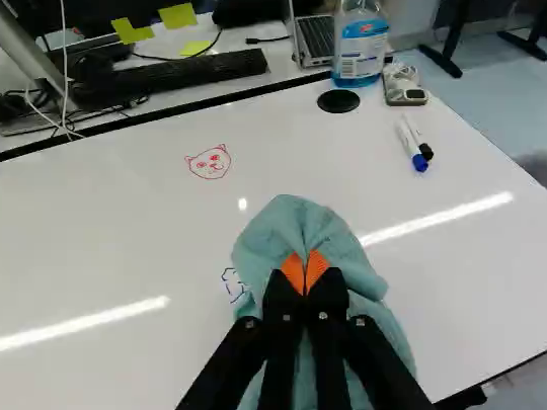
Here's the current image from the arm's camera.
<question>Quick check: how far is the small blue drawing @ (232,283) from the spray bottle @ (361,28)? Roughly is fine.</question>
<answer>Roughly 503 millimeters</answer>
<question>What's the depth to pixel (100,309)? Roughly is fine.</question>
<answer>Roughly 314 millimeters</answer>
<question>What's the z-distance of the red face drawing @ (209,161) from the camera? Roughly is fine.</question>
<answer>Roughly 459 millimeters</answer>
